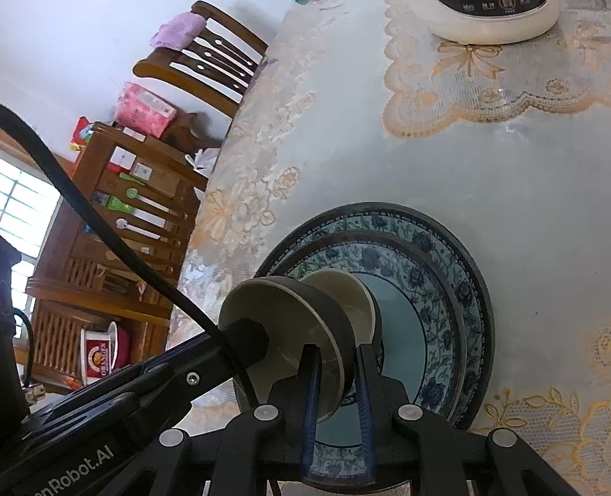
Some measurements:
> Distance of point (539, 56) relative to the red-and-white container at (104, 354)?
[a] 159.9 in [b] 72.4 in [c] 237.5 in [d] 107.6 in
[b]
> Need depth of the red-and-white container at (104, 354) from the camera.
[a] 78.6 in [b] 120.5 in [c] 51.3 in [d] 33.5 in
[c]
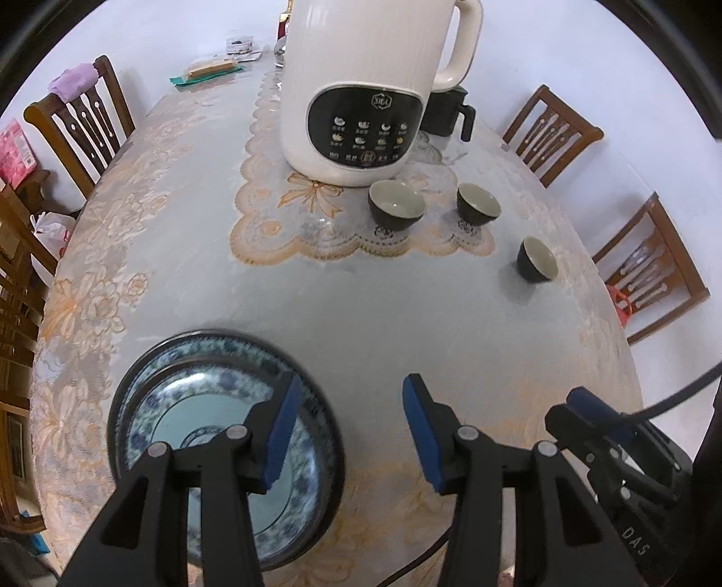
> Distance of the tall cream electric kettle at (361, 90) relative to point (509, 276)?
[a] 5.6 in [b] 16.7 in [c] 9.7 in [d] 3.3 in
[c]
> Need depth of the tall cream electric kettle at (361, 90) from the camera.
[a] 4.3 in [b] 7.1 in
[b]
